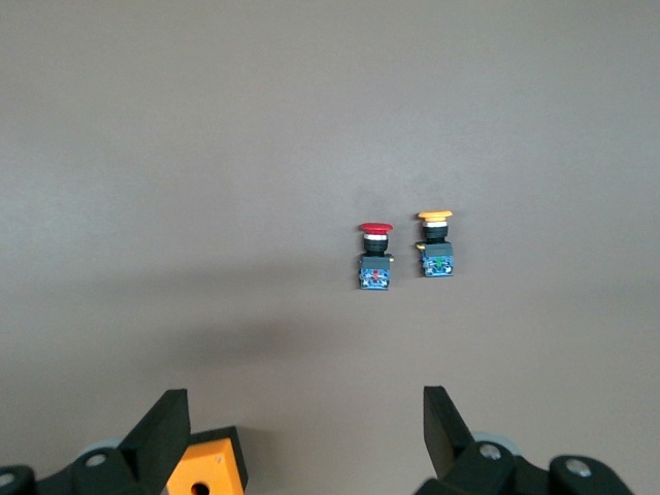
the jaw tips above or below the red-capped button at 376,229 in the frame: below
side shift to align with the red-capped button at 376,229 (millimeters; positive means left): -65
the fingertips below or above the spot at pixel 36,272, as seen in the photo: below
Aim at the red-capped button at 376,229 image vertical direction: up
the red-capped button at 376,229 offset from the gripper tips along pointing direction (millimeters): 306
